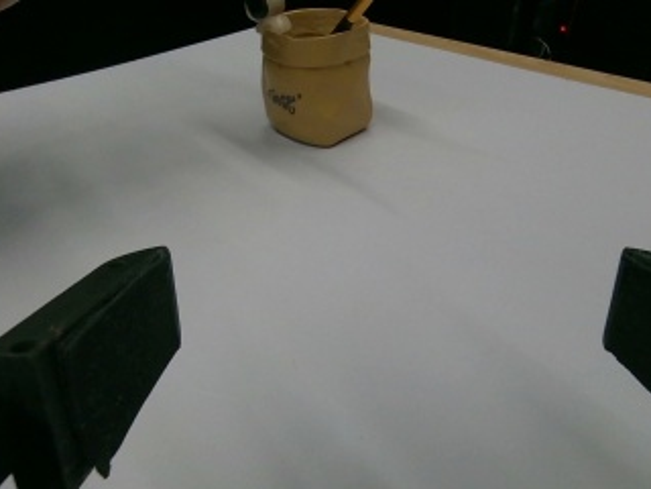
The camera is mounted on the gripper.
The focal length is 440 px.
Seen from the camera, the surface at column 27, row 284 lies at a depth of 23 cm.
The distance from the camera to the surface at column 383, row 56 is 47 cm.
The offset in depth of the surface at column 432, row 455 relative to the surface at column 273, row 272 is -8 cm.
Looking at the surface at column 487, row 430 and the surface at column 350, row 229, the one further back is the surface at column 350, row 229.
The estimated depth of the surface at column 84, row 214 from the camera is 28 cm.
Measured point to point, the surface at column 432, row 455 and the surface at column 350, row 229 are 13 cm apart.
